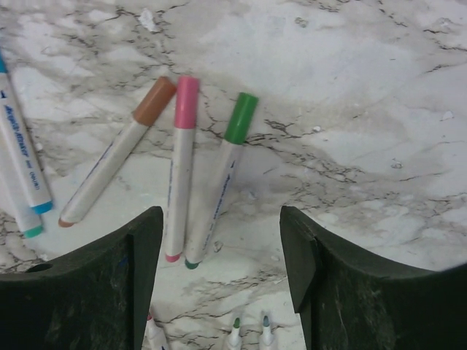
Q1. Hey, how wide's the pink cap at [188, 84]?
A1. For the pink cap at [188, 84], the width is 1.2cm.

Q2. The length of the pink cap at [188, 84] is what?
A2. Physically, the pink cap at [188, 84] is about 3.0cm in length.

